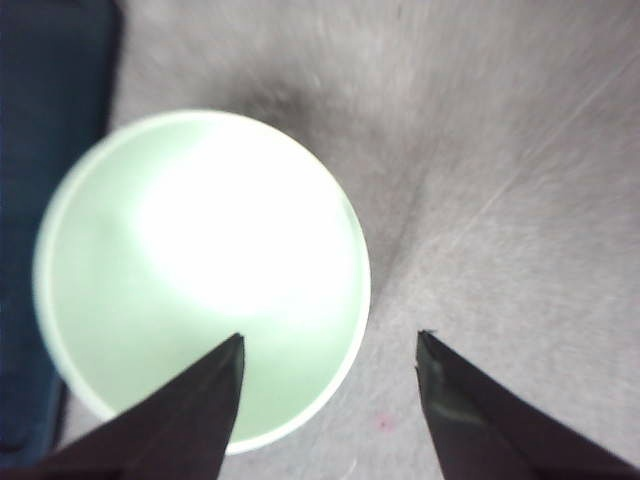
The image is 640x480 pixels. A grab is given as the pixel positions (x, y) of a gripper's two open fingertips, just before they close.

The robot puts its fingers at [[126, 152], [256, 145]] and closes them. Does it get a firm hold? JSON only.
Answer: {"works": false, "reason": "finger_hits_object"}

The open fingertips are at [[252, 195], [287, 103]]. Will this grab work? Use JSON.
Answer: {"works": true}

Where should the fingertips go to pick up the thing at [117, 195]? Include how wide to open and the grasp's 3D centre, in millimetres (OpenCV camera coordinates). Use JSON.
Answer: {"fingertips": [[157, 90], [224, 207]], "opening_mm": 63, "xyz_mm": [-64, -42, 211]}

